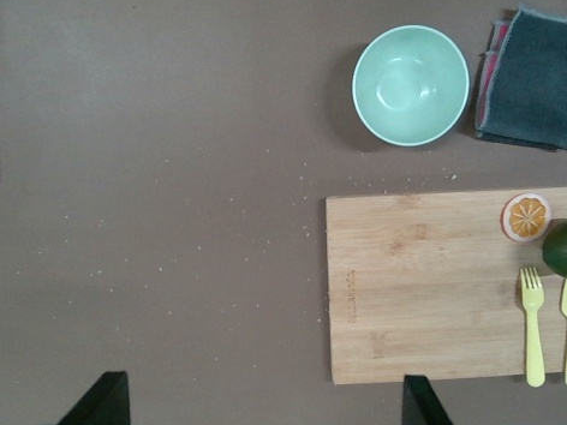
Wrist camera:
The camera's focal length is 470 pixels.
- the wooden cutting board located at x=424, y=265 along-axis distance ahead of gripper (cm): 38.6
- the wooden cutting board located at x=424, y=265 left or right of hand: right
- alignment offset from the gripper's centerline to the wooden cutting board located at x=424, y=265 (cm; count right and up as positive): (16.2, -4.4)
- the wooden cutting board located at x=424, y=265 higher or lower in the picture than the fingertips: higher
